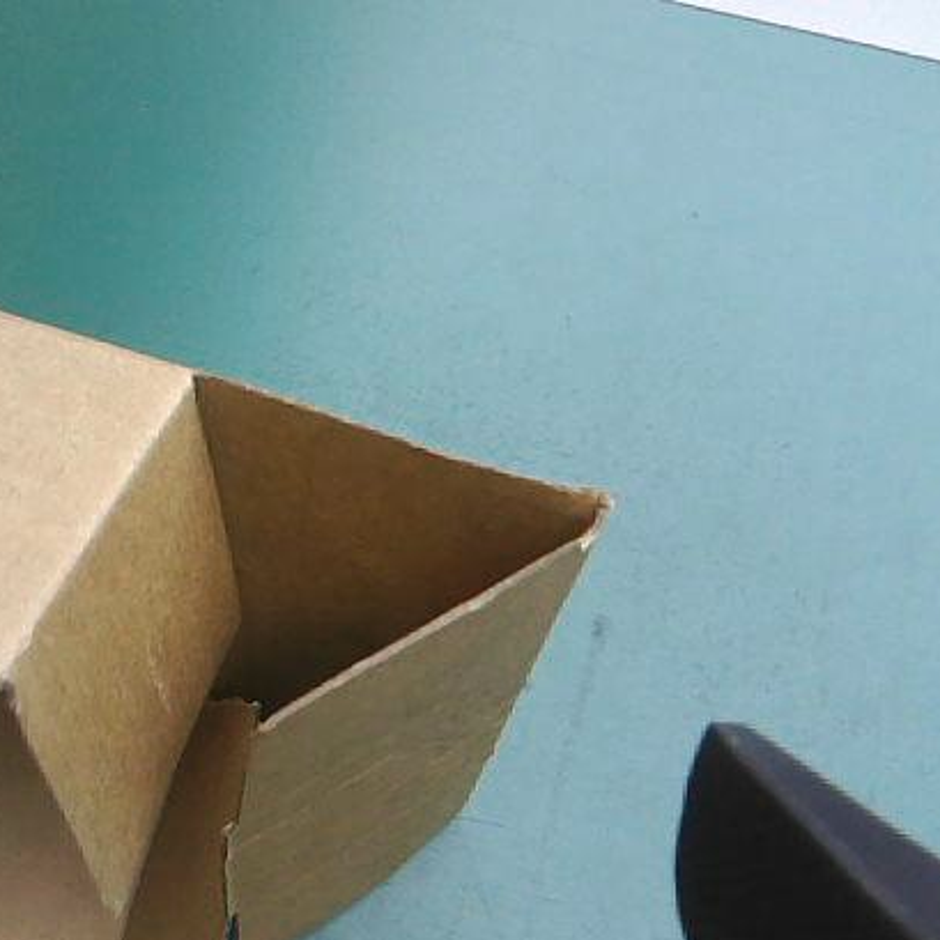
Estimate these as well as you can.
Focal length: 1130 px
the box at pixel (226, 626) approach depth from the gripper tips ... 8.7 in
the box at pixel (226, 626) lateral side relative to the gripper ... left
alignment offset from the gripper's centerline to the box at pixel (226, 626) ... left: 1.2 in; down: 3.7 in
